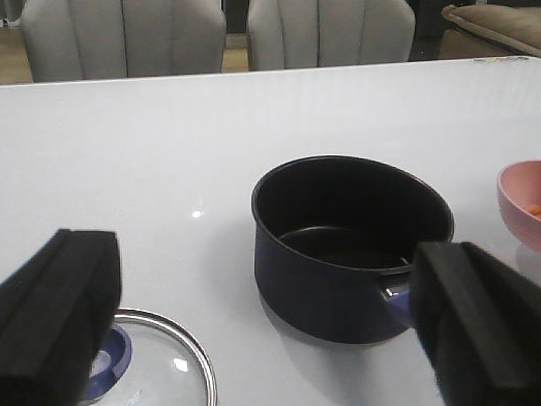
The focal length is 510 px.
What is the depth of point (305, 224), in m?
0.536
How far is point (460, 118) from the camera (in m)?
0.835
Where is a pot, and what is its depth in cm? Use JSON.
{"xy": [343, 221], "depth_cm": 53.9}
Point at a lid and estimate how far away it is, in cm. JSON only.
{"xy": [167, 385], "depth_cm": 37.6}
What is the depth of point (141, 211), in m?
0.562
